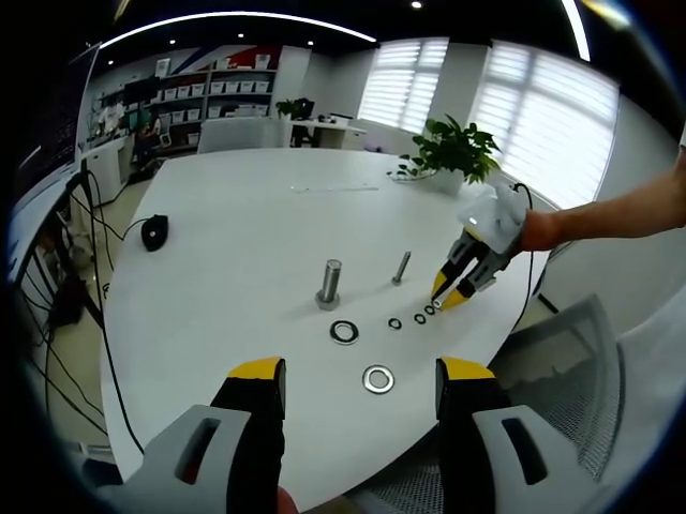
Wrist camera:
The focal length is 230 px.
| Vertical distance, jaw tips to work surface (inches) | 4.7 |
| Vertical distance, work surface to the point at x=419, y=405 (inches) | 0.0 |
